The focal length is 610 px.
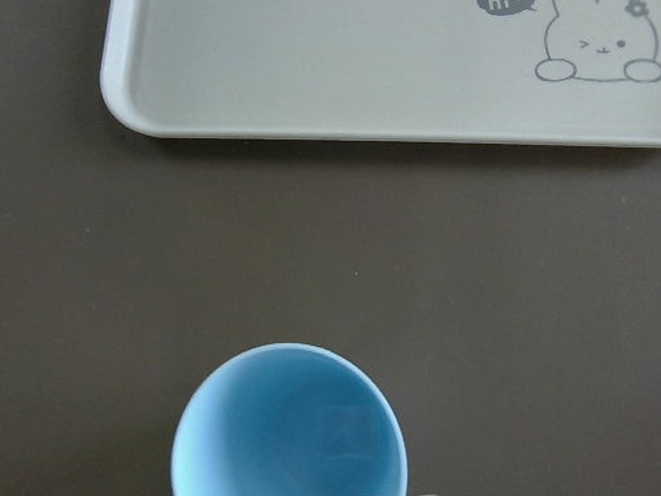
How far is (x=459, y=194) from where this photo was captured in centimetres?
29.1

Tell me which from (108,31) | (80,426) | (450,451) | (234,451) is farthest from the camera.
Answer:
(108,31)

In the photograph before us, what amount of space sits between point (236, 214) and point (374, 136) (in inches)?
3.07

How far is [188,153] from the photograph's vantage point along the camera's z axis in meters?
0.314

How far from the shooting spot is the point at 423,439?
0.899 ft

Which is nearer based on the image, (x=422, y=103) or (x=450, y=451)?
(x=450, y=451)

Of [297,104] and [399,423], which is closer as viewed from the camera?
[399,423]

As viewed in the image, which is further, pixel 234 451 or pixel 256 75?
pixel 256 75

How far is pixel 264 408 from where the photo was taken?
261mm

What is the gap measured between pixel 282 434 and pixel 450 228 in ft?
0.395

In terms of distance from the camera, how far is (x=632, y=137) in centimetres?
27.5

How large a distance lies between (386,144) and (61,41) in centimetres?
18.7

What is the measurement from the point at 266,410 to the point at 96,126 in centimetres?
17.3

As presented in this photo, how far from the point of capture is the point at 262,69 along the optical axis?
0.315 meters

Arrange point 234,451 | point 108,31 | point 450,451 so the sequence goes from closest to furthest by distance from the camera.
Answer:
point 234,451
point 450,451
point 108,31

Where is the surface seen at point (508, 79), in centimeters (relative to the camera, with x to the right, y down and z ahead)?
(8.8, -8.3, 29.7)

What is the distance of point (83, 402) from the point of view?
29.8cm

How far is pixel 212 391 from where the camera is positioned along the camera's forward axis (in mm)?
210

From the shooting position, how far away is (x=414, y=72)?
0.997 ft

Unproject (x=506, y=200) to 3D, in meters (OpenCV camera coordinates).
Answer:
(0.083, -0.023, 0.288)

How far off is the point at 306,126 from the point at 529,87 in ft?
0.365

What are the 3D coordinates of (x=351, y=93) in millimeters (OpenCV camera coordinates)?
(11, -78, 306)

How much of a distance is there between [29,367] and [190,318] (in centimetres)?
8.2
